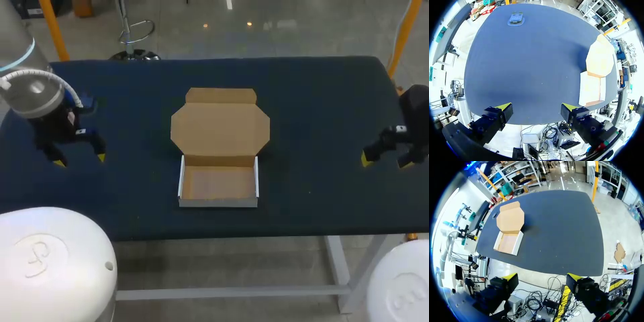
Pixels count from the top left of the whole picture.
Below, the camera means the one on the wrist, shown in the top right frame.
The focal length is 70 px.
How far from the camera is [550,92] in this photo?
246 millimetres

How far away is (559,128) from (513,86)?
1080 millimetres

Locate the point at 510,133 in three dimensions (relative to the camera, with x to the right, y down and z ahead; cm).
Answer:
(-43.9, 90.9, 86.8)

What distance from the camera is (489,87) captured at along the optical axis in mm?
214

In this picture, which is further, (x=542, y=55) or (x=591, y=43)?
(x=591, y=43)

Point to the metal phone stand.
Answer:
[515, 17]

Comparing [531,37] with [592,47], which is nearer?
[592,47]

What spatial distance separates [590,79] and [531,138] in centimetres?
99.4

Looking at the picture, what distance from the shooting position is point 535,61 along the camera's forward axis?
247mm

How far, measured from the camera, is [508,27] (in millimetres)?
242

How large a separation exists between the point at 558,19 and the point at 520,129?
1357mm

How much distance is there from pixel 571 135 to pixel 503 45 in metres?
1.29

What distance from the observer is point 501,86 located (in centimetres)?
22.2

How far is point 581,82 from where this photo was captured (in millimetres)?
260

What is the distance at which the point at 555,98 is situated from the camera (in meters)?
0.25

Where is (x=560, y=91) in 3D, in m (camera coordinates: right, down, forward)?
(0.088, 0.046, 0.252)

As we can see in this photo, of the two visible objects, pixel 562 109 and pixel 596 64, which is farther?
pixel 596 64

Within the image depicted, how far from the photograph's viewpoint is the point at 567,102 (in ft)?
0.83
